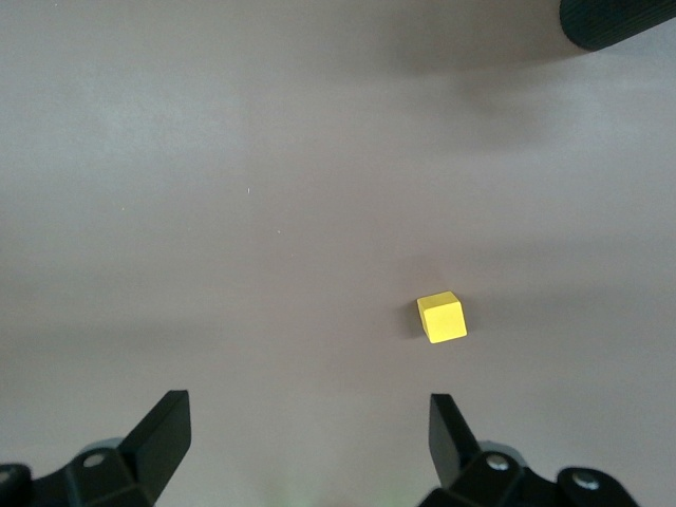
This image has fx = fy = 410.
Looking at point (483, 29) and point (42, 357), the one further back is point (42, 357).
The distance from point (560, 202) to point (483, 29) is 0.245 m.
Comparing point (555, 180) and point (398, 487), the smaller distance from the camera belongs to point (555, 180).
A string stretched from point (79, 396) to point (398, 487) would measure 0.513 m.
